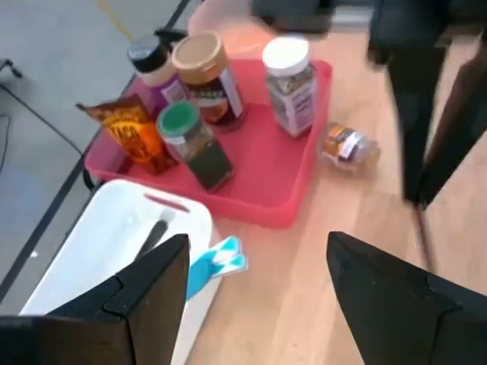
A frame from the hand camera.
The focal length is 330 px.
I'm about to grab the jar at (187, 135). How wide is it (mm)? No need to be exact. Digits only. 40
